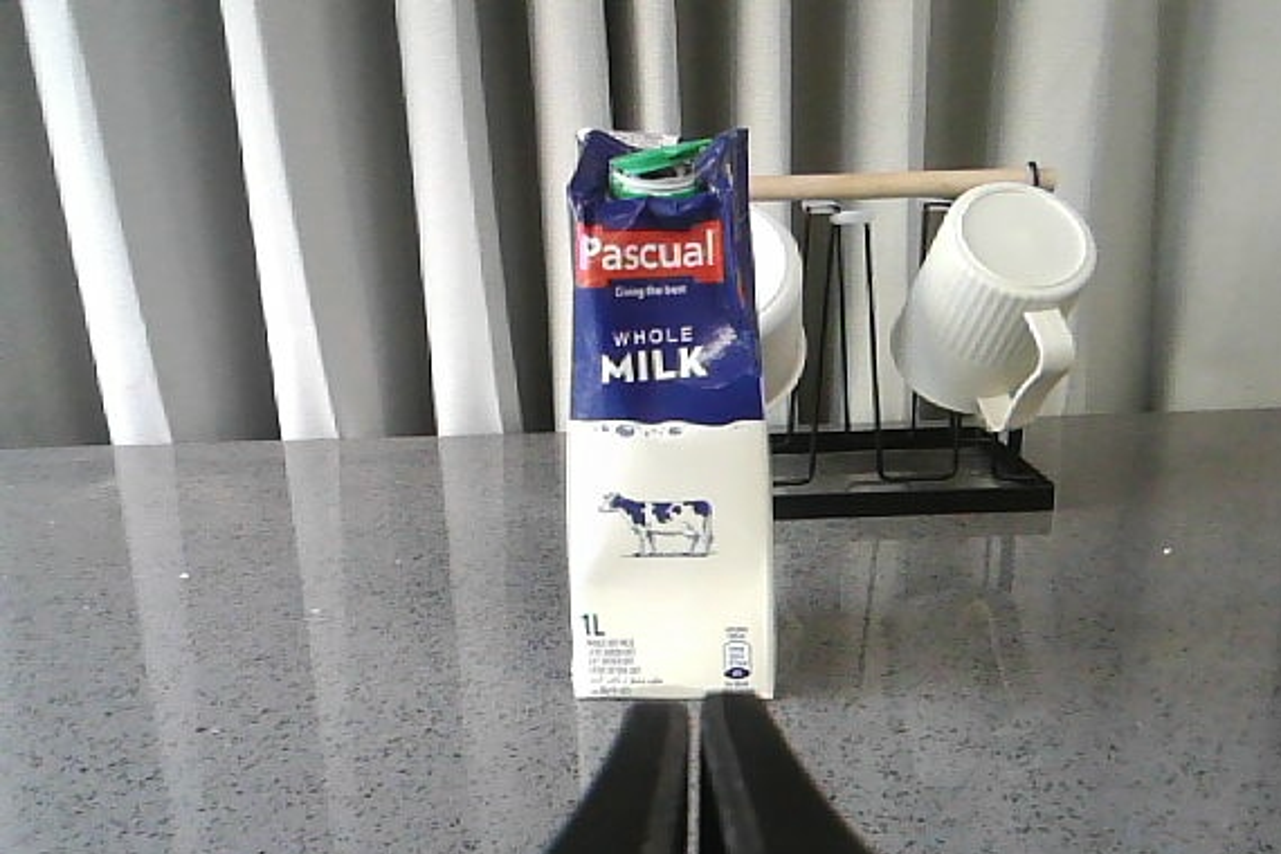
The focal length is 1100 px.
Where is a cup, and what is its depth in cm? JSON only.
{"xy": [980, 342], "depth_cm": 55.2}
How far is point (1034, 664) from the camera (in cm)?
43.1
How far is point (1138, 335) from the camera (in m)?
0.792
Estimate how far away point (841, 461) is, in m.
0.684
